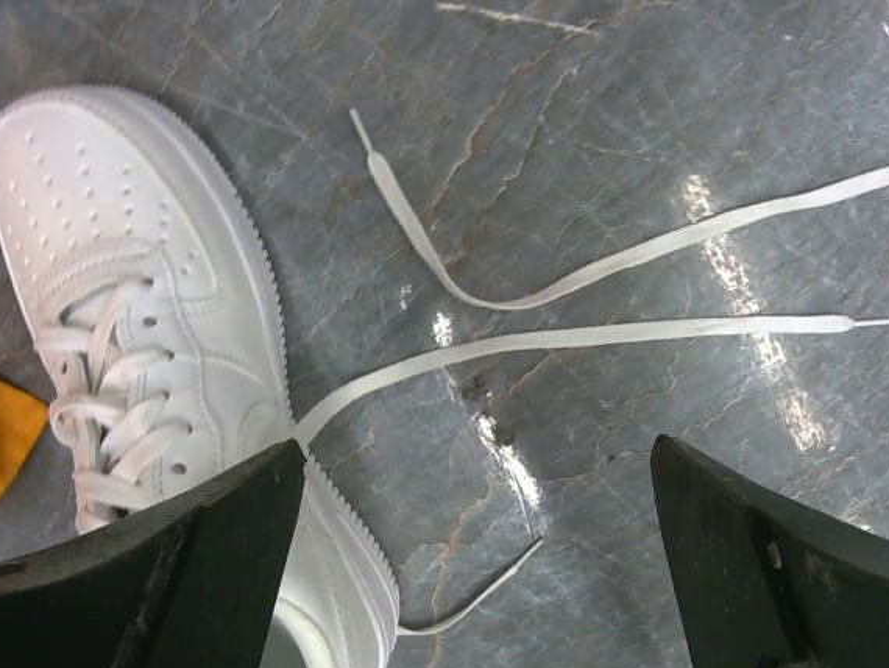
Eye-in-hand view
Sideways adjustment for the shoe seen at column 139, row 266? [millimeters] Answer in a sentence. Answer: Centering the tool tip on the shoe seen at column 139, row 266 calls for a sideways translation of 114 mm left.
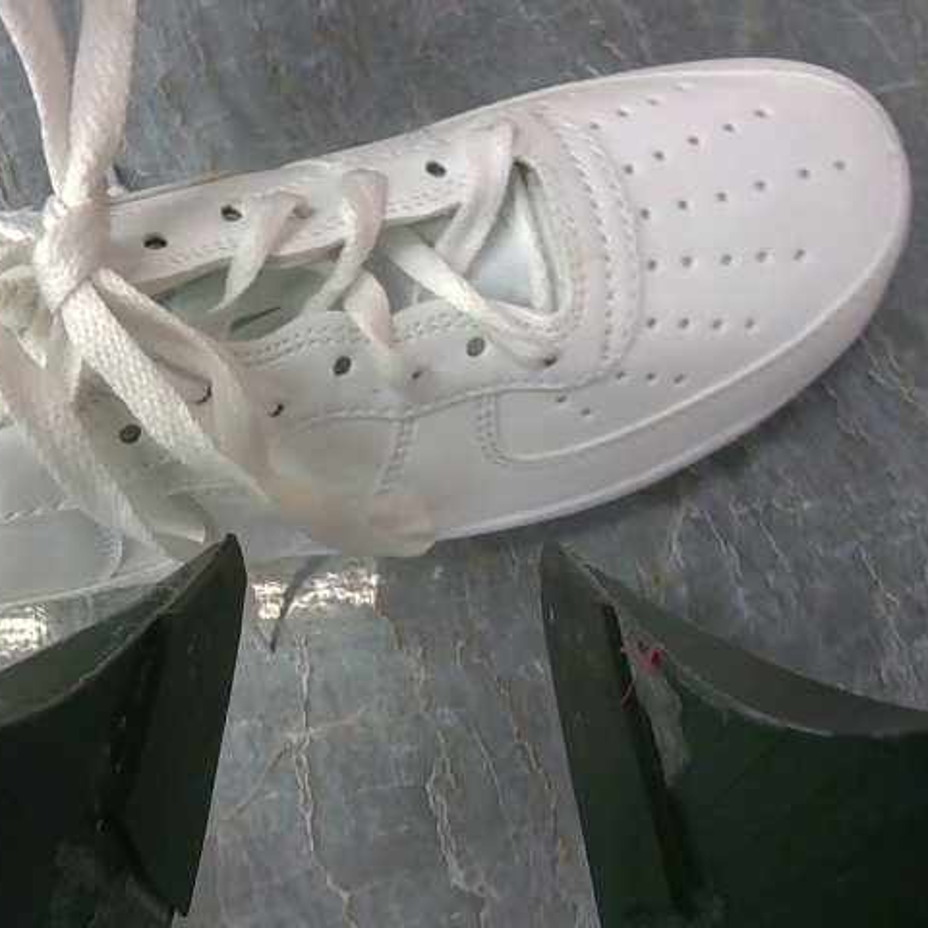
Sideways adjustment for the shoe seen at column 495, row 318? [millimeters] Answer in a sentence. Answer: Centering the tool tip on the shoe seen at column 495, row 318 calls for a sideways translation of 19 mm right.
